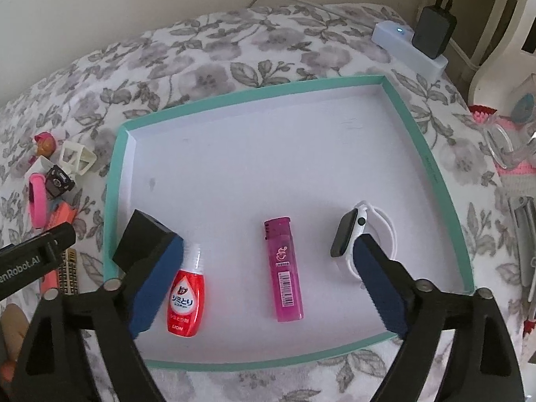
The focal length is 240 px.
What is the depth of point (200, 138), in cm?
23.9
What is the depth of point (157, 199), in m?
0.21
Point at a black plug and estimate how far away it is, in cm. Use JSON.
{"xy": [432, 32], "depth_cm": 21.4}
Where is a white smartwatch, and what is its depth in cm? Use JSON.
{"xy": [344, 233], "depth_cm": 16.0}
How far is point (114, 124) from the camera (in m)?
0.26
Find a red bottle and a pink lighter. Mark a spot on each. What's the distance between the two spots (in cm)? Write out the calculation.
Red bottle: at (185, 303), depth ≈ 15.0 cm
Pink lighter: at (283, 268), depth ≈ 16.5 cm
Offset across the image ≈ 7.6 cm
Depth offset = 16.5 − 15.0 = 1.5 cm
Straight-line distance = √(offset across the image² + depth offset²) = √(7.6² + 1.5²) = 7.7 cm
